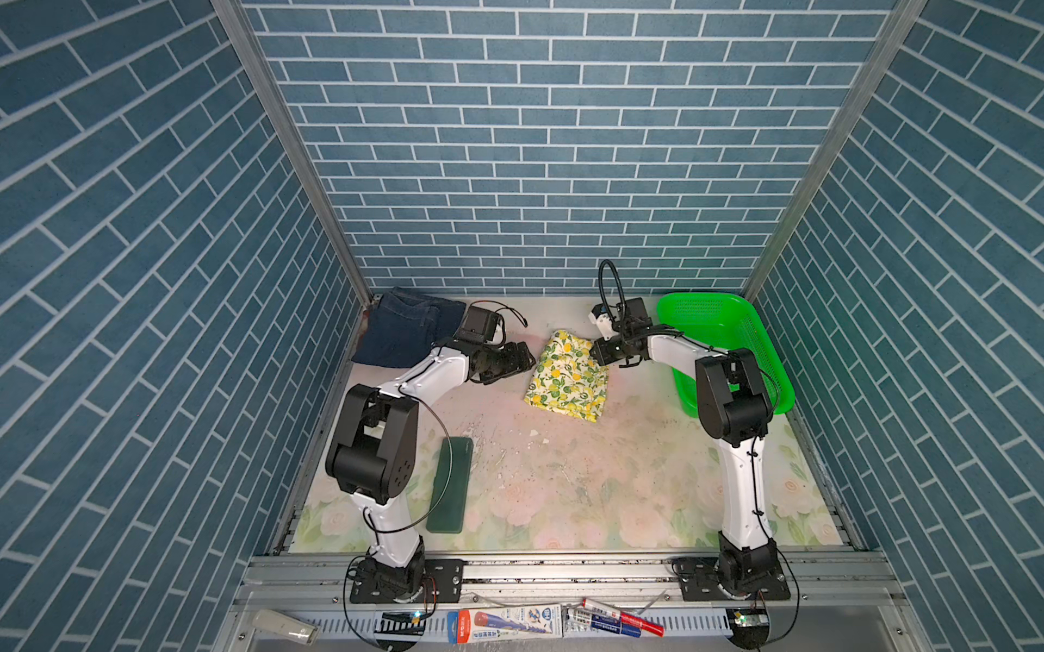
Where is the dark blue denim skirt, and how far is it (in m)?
(400, 325), 1.087 m
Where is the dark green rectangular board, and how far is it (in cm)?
(447, 512), 81.1 cm
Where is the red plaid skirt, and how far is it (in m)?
(367, 314), 1.123 m
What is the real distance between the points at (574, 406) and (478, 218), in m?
0.553
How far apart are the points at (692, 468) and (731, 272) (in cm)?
62.9
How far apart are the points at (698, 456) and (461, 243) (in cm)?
82.3
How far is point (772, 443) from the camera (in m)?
0.952
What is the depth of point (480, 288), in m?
1.272
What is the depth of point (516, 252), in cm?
115.4
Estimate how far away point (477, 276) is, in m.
1.231
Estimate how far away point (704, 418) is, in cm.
64.0
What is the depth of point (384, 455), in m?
0.490
